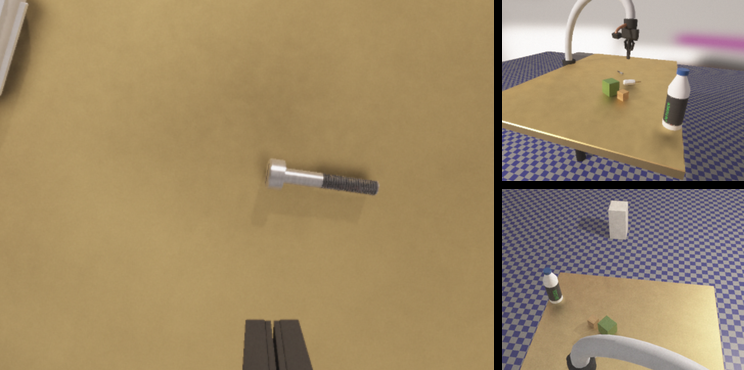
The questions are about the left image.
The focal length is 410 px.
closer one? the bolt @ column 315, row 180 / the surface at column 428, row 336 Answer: The bolt @ column 315, row 180
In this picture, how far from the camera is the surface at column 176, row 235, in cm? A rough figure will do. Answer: Around 22 cm
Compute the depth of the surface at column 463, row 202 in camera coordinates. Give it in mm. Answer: Around 222 mm
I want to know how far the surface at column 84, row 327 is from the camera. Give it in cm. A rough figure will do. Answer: Around 24 cm
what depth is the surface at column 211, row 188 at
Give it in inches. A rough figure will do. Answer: Around 8 in
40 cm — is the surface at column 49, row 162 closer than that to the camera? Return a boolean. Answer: True
